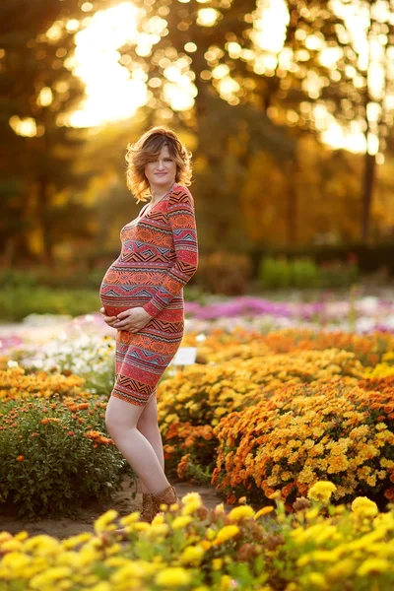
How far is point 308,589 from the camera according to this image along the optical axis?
2107 mm

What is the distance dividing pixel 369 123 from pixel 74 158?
10.6m

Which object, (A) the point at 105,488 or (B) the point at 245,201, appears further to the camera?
(B) the point at 245,201

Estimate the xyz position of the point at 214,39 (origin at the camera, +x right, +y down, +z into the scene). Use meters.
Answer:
(0.49, -7.31, 21.84)

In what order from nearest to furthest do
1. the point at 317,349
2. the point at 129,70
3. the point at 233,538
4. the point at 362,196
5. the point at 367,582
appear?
the point at 367,582 < the point at 233,538 < the point at 317,349 < the point at 129,70 < the point at 362,196

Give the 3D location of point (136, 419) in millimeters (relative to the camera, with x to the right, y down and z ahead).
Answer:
(-260, 530, 3275)

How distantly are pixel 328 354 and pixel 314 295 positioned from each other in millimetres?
9824

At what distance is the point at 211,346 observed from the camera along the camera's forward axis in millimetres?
7125

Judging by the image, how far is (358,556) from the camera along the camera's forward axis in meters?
2.18

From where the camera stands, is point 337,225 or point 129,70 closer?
point 129,70

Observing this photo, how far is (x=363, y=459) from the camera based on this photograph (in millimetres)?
3703

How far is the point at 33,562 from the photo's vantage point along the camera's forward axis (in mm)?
2158

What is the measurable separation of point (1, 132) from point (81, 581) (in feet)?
79.6

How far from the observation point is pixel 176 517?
241 cm

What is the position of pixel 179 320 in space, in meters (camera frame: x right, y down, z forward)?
(-0.07, 0.11, 3.30)

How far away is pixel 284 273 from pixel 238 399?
1262cm

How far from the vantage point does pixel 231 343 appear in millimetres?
7301

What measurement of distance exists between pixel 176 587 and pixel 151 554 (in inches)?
10.0

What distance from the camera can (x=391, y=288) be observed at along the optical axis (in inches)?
752

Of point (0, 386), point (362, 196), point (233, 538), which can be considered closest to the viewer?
point (233, 538)

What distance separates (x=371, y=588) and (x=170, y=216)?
1.73m

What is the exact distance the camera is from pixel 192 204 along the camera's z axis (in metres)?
3.31
